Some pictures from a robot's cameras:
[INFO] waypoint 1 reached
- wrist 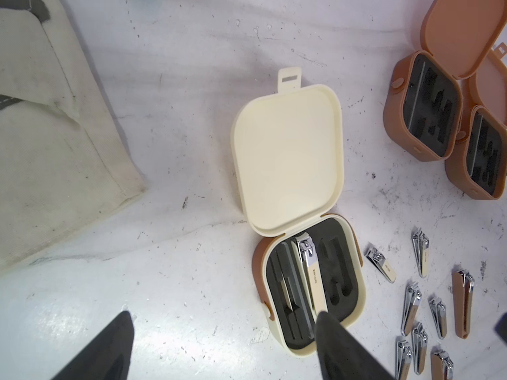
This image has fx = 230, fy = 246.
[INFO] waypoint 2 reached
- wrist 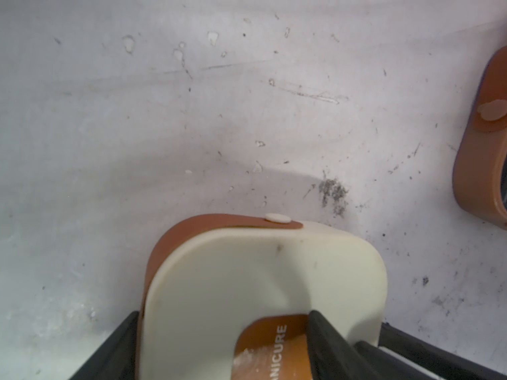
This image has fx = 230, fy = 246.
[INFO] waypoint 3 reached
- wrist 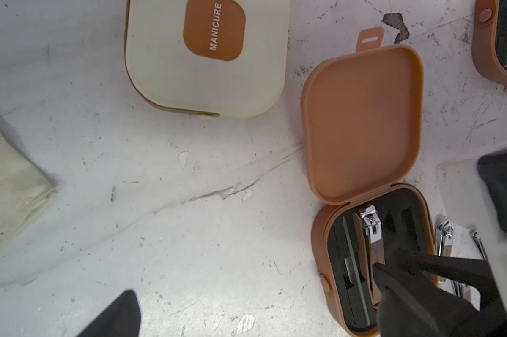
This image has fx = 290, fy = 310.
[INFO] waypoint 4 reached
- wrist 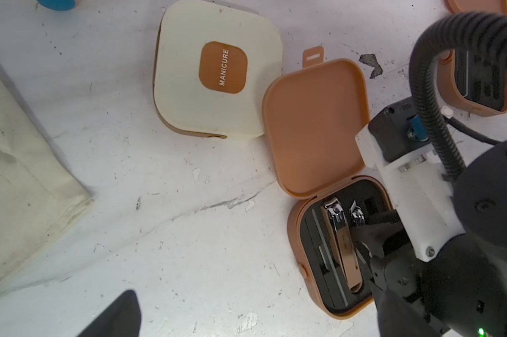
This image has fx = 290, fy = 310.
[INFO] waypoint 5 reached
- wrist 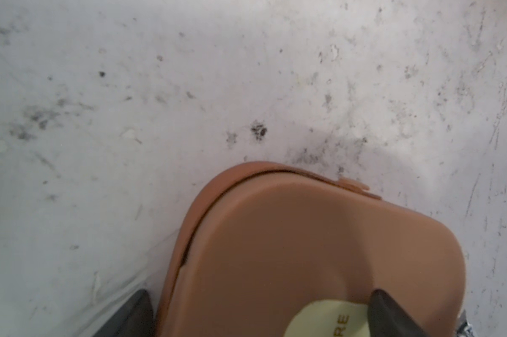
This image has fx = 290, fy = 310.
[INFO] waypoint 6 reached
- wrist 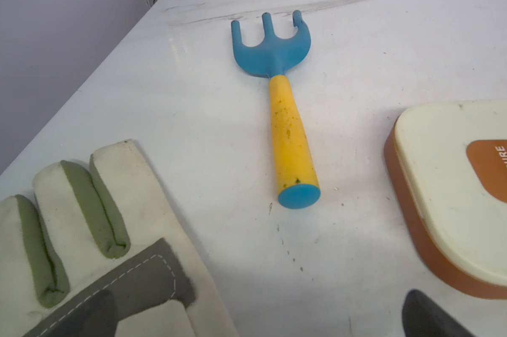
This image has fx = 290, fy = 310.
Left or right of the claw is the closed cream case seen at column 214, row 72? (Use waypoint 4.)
left

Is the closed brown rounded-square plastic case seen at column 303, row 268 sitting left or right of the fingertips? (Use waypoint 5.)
right

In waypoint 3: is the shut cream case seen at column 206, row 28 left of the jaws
yes

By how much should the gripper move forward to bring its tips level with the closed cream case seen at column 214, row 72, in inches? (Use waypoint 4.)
7.0 in

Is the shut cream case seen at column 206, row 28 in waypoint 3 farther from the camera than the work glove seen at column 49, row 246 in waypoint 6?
yes

